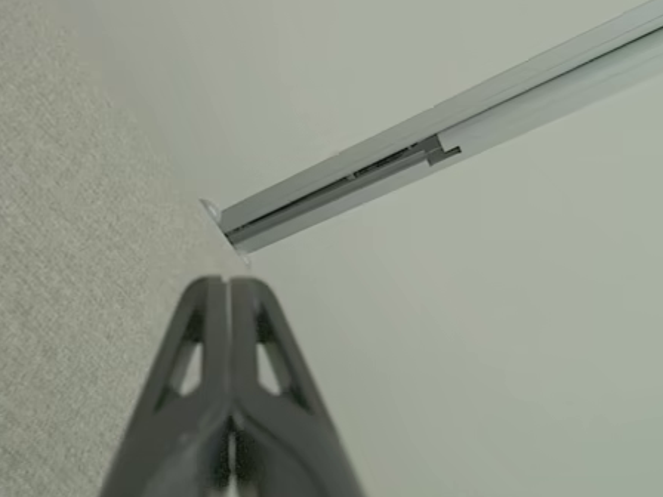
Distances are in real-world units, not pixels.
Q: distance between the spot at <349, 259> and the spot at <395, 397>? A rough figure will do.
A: 0.23 meters
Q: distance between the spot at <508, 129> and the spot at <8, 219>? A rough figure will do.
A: 0.63 meters
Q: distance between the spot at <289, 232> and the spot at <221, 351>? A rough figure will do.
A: 0.76 meters
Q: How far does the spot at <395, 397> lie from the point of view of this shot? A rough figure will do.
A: 0.99 meters
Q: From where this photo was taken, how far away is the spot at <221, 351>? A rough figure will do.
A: 0.09 meters
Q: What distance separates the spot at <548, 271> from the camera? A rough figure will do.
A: 0.88 meters
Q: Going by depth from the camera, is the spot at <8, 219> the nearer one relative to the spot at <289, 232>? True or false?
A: true
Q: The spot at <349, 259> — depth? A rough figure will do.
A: 0.87 meters
